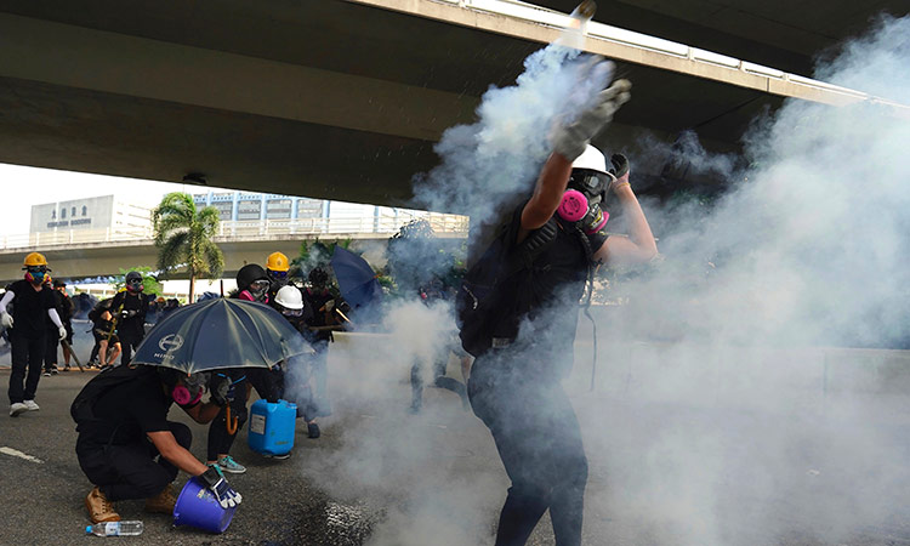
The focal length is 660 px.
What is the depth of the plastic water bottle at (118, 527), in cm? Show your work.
Endpoints: (85, 530), (144, 527)
Real span: about 30.0 cm
Span in the image = sqrt((144 - 85)^2 + (530 - 527)^2) = 59 px
Depth = focal length * real span / span in the image = 660 * 30.0 / 59 = 335.6 cm
